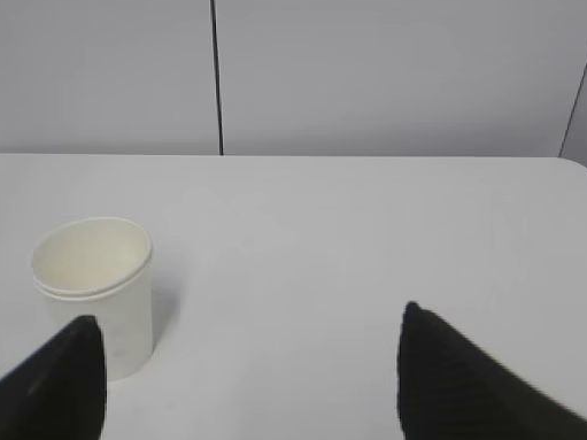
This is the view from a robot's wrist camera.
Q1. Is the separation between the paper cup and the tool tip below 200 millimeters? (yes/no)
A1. no

